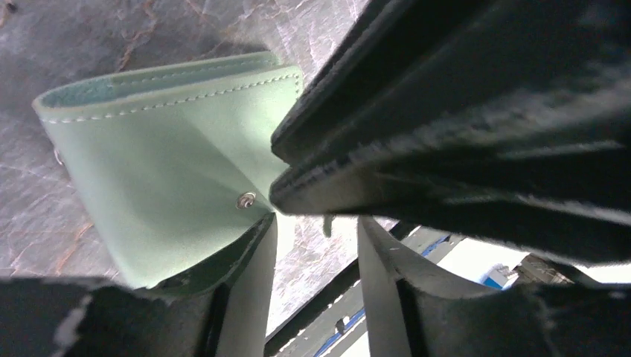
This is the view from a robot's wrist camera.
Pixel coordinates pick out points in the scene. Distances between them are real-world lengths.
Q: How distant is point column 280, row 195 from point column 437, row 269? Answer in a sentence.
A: Going straight from point column 437, row 269 to point column 280, row 195 covers 0.045 meters.
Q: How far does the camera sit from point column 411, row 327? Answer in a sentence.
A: From the viewpoint of this photo, point column 411, row 327 is 0.060 meters away.
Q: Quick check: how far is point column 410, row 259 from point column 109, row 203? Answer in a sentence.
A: The 3D distance between point column 410, row 259 and point column 109, row 203 comes to 0.091 meters.
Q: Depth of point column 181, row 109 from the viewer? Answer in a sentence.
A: Seen from the camera, point column 181, row 109 lies at a depth of 0.094 meters.
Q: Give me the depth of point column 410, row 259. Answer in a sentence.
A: Relative to the camera, point column 410, row 259 sits at a depth of 0.091 meters.
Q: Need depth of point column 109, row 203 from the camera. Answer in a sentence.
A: Point column 109, row 203 appears at a camera distance of 0.097 meters.
